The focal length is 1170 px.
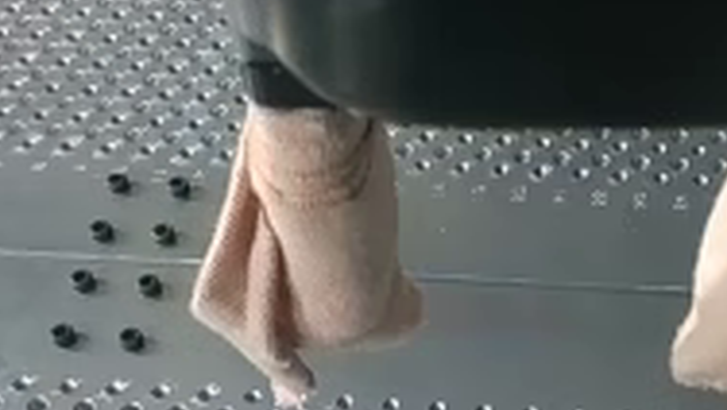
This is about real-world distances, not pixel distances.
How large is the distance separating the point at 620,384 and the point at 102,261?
0.248m

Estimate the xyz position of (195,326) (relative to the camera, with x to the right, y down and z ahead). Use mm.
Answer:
(-75, 55, 538)

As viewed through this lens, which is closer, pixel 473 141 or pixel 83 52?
pixel 473 141

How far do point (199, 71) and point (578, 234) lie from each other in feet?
0.752

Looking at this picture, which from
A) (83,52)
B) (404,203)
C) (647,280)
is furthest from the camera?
(83,52)

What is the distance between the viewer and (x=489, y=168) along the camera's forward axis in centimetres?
58.9

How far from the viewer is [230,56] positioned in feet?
2.159

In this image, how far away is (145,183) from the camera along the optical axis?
599 mm

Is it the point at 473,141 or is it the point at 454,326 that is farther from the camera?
the point at 473,141

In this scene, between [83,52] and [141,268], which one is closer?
[141,268]

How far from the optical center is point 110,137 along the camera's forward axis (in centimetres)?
62.2

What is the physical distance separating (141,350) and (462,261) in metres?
0.151

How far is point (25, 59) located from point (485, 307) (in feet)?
0.981

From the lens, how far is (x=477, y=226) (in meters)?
0.565

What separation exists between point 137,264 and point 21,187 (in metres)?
0.081

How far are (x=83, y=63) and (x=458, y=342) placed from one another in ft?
0.899

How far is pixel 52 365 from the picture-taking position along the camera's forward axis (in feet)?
1.750

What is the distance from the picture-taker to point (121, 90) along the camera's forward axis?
2.116ft

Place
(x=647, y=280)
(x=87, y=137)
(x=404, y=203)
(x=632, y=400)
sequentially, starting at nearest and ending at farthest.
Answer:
(x=632, y=400) < (x=647, y=280) < (x=404, y=203) < (x=87, y=137)

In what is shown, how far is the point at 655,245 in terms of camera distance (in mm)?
550

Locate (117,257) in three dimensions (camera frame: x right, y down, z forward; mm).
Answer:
(-115, 25, 569)

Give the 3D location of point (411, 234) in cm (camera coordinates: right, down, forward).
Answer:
(2.3, 1.4, 56.6)

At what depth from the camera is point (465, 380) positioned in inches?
20.06
